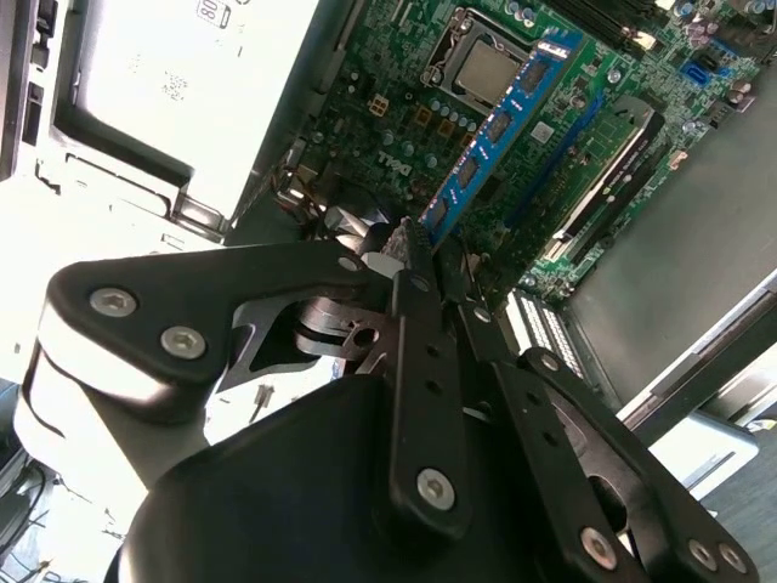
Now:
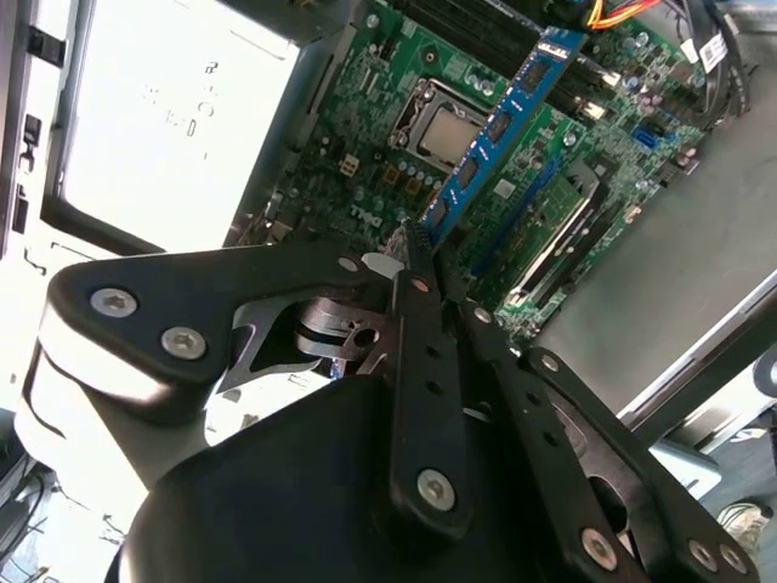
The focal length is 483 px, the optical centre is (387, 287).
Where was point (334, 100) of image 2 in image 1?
[364, 32]
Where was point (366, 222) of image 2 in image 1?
[394, 171]
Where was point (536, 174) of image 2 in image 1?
[576, 115]
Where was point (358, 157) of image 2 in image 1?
[388, 97]
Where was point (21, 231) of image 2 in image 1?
[32, 142]
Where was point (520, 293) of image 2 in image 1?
[562, 239]
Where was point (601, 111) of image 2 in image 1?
[651, 40]
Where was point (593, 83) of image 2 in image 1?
[643, 9]
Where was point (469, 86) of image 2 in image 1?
[509, 17]
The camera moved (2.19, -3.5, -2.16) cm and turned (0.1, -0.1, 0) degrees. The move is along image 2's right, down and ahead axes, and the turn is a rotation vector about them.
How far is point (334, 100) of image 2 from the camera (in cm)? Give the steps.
Same point in image 1: (364, 32)
Lens distortion: small
With the camera's turn undone = (364, 32) rotated by (-0.1, 0.1, 0) degrees = (365, 33)
Disparity in y = 33 - 100 = -67 px
Pixels from centre = 33 - 287 = -254 px
Depth = (focal length * move down - pixels from centre * move ahead) / disparity = (483 * (-3.5) - (-254) * (-2.16)) / (-67) = (-1690.5 - 548.64) / (-67) = -2239.14 / (-67) = 33.4 cm
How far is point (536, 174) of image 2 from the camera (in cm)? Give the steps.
Same point in image 1: (576, 115)
Lens distortion: small
With the camera's turn undone = (576, 115) rotated by (-0.1, 0.1, 0) degrees = (577, 116)
Disparity in y = 116 - 174 = -58 px
Pixels from centre = 116 - 287 = -171 px
Depth = (focal length * move down - pixels from centre * move ahead) / disparity = (483 * (-3.5) - (-171) * (-2.16)) / (-58) = (-1690.5 - 369.36) / (-58) = -2059.86 / (-58) = 35.5 cm
